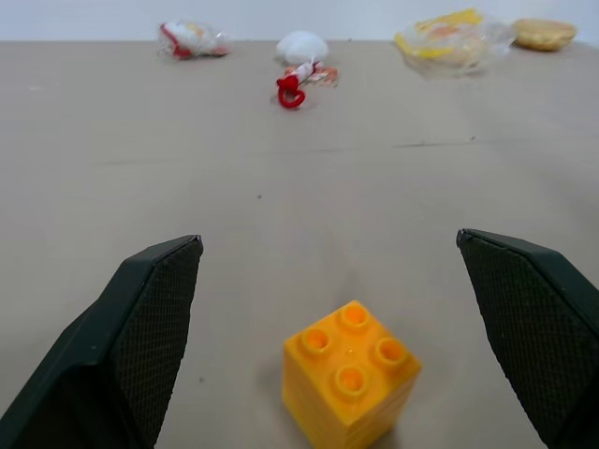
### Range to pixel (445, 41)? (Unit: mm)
About 499 millimetres

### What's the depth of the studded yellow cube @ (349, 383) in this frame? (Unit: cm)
About 11.5 centimetres

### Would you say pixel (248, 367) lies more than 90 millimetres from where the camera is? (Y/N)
Y

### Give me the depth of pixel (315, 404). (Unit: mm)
About 118 millimetres

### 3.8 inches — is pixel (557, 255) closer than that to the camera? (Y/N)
Y

